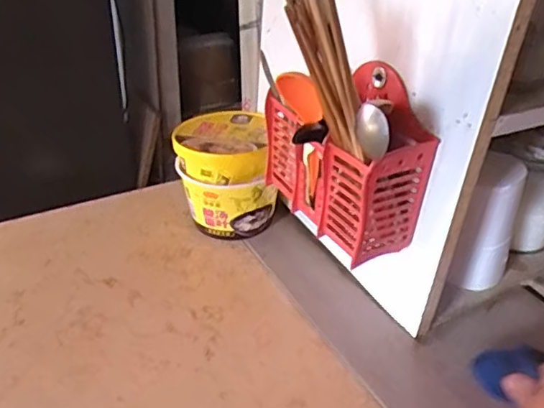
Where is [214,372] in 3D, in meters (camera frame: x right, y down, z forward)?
(-0.056, 0.165, 0.554)

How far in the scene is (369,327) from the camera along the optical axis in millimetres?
607

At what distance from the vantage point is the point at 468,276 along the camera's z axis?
2.037ft

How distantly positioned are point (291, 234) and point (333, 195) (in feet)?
0.674

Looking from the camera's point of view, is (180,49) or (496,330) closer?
(496,330)

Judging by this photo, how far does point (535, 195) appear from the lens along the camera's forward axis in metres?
0.636

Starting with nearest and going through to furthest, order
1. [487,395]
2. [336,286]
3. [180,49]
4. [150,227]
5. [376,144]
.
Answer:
[376,144] < [487,395] < [336,286] < [150,227] < [180,49]

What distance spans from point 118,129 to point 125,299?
4.437 ft

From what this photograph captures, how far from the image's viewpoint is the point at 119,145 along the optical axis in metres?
1.912

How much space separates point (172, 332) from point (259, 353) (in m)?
0.095

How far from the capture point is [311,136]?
0.517 metres

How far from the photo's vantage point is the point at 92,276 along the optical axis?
26.26 inches

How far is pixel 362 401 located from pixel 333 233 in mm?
160

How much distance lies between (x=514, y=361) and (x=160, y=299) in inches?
14.51

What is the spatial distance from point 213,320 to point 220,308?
0.018m

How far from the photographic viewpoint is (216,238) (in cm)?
72.6

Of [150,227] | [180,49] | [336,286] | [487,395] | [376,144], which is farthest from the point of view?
[180,49]

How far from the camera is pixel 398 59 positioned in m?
0.515

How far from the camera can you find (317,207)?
563 millimetres

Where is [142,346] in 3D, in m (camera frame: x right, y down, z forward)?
(-0.131, 0.144, 0.574)

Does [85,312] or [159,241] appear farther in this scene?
[159,241]

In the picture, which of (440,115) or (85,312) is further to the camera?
(85,312)

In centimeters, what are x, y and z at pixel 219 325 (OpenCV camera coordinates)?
(-5.6, 13.0, 60.5)
